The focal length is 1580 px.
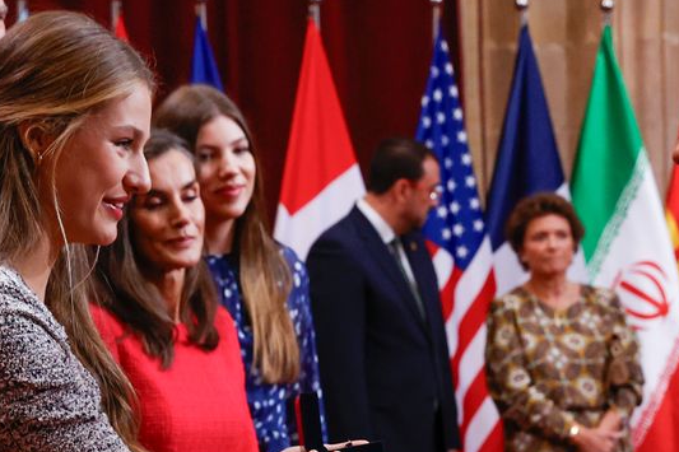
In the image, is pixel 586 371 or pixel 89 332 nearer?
pixel 89 332

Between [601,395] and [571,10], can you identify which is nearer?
[601,395]

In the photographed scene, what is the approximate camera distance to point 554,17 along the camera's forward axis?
21.0 ft

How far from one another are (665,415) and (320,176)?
4.82 feet

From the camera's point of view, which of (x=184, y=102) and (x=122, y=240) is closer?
(x=122, y=240)

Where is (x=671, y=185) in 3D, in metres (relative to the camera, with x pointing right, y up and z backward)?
(1.20, 0.15, -5.68)

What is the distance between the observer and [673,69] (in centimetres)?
616

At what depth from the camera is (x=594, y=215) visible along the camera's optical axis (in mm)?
5629

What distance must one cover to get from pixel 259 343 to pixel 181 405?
0.71 m

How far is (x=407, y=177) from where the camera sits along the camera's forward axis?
5.12 metres

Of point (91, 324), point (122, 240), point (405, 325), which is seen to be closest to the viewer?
point (91, 324)

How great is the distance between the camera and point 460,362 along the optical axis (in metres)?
5.51

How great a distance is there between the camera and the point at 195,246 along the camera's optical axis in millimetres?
3053

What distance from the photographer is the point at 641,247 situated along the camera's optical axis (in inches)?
217

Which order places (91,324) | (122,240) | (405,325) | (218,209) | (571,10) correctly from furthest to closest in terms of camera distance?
(571,10)
(405,325)
(218,209)
(122,240)
(91,324)

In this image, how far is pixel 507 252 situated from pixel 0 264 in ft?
13.3

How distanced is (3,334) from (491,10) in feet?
16.4

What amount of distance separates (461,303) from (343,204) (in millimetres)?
540

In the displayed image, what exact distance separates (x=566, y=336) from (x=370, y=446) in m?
3.16

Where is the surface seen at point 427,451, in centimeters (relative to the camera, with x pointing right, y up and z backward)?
(28, -73, -506)

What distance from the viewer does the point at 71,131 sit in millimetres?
1823

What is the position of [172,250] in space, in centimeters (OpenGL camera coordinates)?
(-32, -5, -303)

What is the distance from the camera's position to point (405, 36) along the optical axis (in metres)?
6.20
